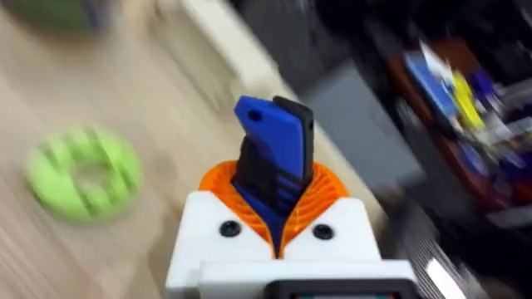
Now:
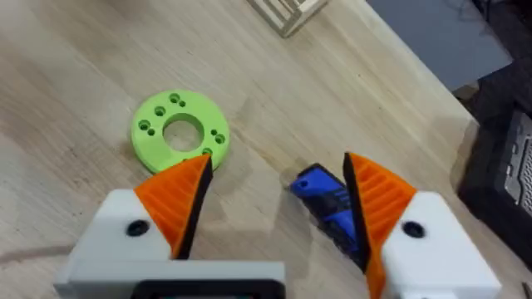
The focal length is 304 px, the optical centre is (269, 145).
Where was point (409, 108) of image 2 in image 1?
hidden
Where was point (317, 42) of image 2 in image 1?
hidden
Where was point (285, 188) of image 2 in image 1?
hidden
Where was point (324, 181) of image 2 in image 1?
hidden
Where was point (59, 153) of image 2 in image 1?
out of view
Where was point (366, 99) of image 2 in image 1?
hidden
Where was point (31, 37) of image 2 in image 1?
out of view
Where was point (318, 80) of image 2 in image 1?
hidden
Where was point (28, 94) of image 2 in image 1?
out of view
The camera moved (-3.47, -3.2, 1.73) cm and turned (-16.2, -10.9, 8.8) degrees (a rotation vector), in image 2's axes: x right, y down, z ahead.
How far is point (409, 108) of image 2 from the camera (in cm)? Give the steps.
In image 1: hidden, so can't triangulate
Depth ≈ 44.7 cm
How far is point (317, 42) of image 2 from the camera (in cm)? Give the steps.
In image 1: hidden, so can't triangulate
Depth ≈ 40.5 cm
